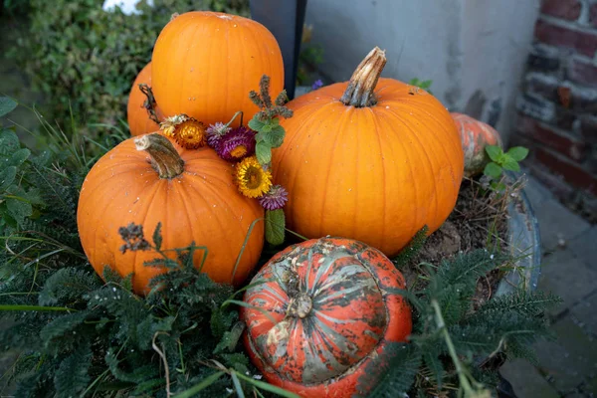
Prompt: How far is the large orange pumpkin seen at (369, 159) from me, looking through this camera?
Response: about 82.4 cm

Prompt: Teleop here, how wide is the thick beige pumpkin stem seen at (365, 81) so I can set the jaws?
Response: about 3.1 cm

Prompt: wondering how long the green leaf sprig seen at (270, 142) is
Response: about 18.2 cm

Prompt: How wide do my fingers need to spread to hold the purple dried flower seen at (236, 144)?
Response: about 4.5 cm

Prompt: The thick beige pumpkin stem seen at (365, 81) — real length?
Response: about 7.5 cm

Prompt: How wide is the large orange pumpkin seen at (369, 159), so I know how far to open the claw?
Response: about 21.8 cm

